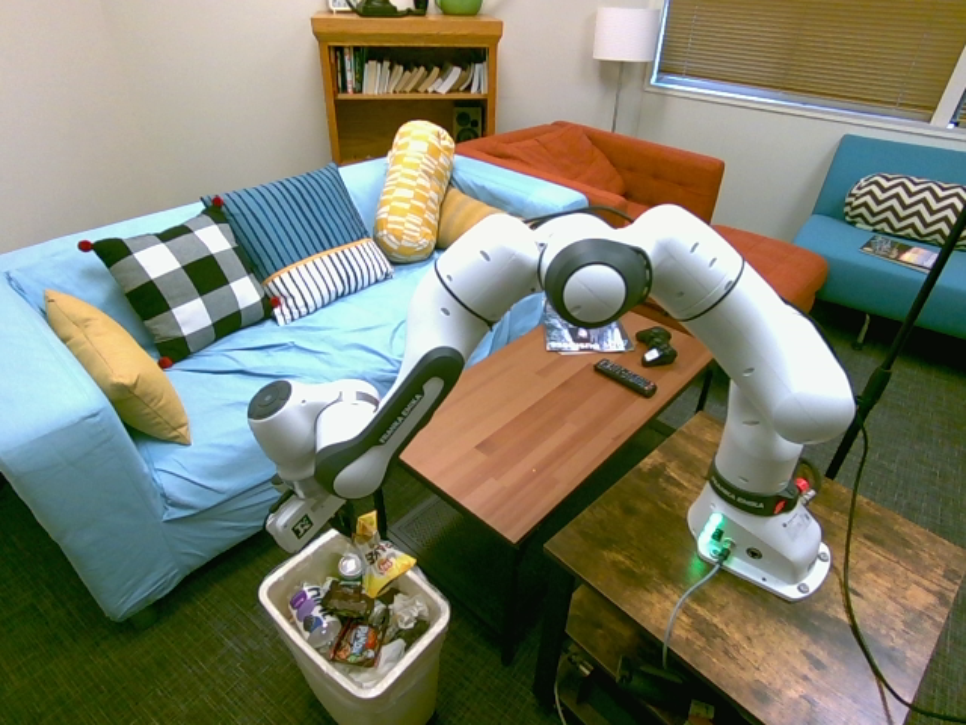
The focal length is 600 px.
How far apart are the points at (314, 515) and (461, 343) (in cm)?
39.1
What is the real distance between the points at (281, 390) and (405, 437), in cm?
18.8
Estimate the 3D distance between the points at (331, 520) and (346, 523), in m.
0.039
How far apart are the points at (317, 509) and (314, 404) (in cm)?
20.3
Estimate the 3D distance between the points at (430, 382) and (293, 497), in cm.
32.3
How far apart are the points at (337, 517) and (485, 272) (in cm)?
50.7
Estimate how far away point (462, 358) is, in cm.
74.7
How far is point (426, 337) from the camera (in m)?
0.730
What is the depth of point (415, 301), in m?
0.756
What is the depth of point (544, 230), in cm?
75.9
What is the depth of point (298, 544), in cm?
91.1
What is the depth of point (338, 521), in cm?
98.3
